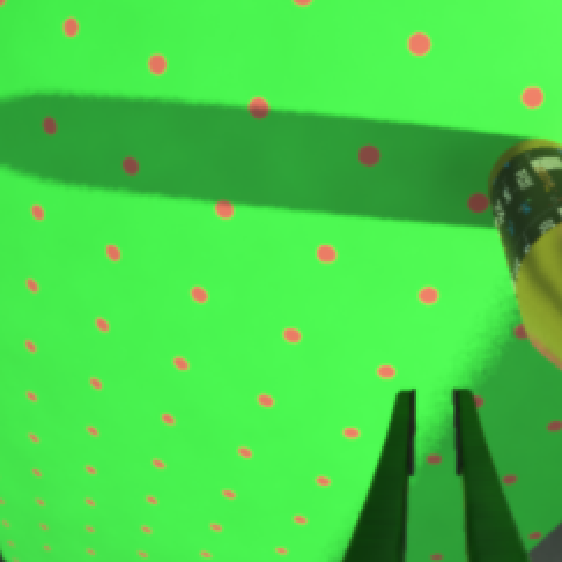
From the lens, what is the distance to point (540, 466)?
335mm

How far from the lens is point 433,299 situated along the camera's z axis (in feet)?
0.94

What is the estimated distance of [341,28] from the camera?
22.9cm

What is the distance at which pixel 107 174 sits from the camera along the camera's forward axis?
300 mm

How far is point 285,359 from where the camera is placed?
0.33 meters

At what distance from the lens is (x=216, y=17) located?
24.1cm

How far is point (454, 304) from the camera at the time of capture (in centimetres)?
28.5
